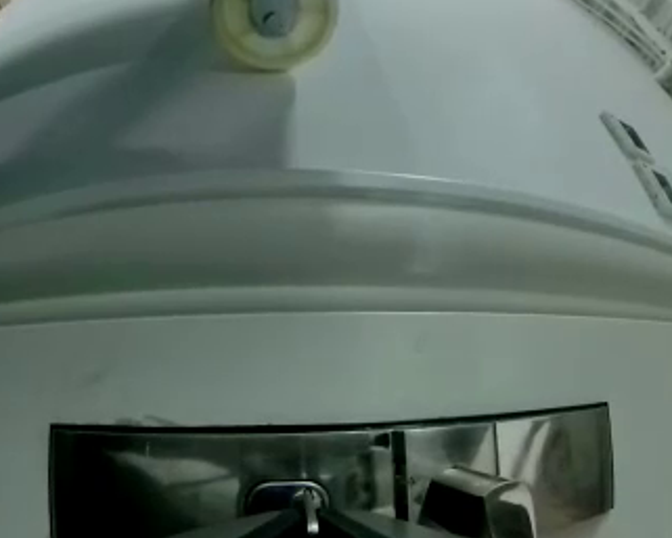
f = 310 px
(1) Which one is less deep in the scene, the point at x=547, y=400 or the lock at x=149, y=482?
A. the lock at x=149, y=482 B. the point at x=547, y=400
Solution: A
(2) Is the point at x=495, y=536 further back in the scene than the point at x=292, y=164?
A. Yes B. No
Solution: B
(3) Which is the more distant of the point at x=421, y=402 and the point at x=526, y=208?
A. the point at x=526, y=208 B. the point at x=421, y=402
Solution: A
(4) Calculate the distance from the point at x=292, y=164 to the point at x=421, y=402.
A. 35.1 centimetres B. 19.8 centimetres C. 11.2 centimetres D. 62.0 centimetres
Solution: B
